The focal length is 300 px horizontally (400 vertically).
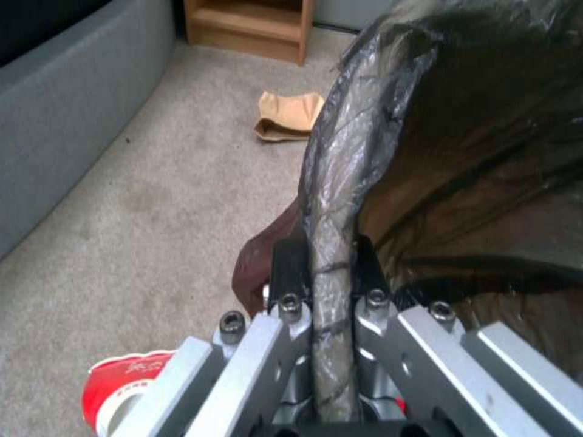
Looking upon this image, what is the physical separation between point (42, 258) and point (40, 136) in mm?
151

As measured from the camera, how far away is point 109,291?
1.502ft

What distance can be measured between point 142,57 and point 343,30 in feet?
2.741

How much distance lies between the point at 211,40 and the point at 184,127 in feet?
1.389

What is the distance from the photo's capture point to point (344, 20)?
1.225m

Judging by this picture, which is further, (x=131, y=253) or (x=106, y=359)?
(x=131, y=253)

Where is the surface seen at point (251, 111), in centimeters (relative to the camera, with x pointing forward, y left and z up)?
(80.8, 10.9, 22.5)

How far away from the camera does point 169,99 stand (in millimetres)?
786

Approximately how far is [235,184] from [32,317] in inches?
14.38

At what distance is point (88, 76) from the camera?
562mm

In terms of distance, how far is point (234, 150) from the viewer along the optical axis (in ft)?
2.287

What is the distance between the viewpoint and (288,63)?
3.322 ft

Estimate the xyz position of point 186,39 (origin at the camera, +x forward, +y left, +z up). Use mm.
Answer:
(1023, 361, 474)

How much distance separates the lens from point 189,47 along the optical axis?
0.982 metres

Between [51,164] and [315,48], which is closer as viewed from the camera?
[51,164]

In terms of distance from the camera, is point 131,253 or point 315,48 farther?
point 315,48

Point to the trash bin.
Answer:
(340, 182)

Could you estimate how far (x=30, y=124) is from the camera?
0.465m

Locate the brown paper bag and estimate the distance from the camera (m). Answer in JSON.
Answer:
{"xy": [288, 115], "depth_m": 0.738}
